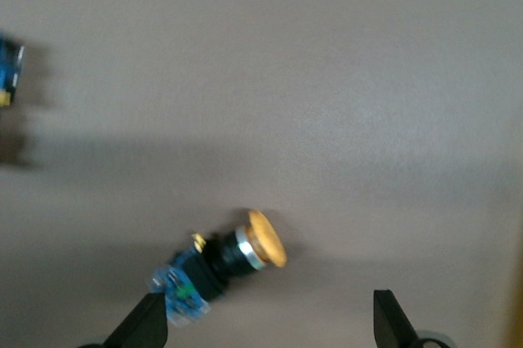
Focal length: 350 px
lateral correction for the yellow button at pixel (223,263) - Left: 3.0 cm.
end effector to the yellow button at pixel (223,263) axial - 4.3 cm.
